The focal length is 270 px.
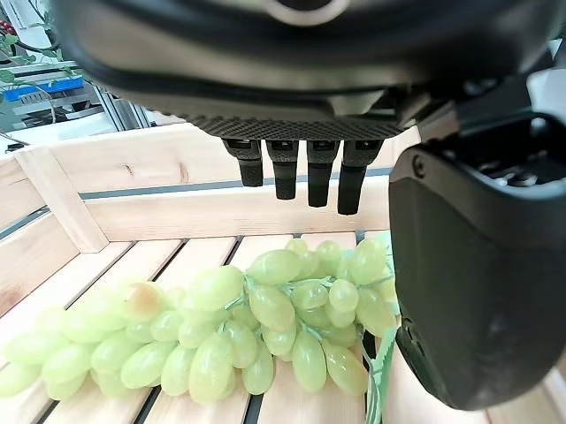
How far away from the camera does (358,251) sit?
175 millimetres

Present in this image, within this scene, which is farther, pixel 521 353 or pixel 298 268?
pixel 298 268

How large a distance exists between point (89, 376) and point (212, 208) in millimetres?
177

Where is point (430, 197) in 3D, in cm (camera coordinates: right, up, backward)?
(3.0, 0.6, -6.2)

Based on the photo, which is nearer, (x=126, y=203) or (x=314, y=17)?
(x=314, y=17)

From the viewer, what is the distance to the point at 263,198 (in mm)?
283

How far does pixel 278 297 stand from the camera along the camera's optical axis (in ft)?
0.516

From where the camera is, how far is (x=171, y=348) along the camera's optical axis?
0.170 m

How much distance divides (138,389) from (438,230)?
20.0 cm

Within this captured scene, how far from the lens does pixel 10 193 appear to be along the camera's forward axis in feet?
0.842

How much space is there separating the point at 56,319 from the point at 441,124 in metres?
0.243

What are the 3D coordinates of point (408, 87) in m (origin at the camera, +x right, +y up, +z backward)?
(0.021, 0.026, -0.053)

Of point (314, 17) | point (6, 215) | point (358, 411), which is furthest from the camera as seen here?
point (6, 215)

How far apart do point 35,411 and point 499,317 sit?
0.258 m

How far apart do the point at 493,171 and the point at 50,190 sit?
1.254 feet

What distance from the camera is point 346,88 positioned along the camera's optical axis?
0.052 m

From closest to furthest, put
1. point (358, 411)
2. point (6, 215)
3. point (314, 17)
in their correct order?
point (314, 17) < point (358, 411) < point (6, 215)

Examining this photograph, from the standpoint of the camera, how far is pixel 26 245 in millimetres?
263

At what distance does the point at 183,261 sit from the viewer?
27.8 centimetres

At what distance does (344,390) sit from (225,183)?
0.708 feet

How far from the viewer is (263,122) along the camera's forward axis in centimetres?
6.8

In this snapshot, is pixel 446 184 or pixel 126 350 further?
pixel 126 350

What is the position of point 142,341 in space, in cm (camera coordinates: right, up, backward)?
(-10.1, -7.8, -17.3)
